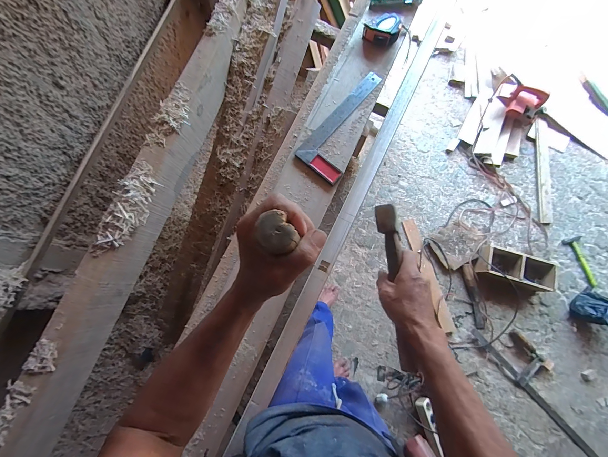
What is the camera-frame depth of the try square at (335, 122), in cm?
67.2
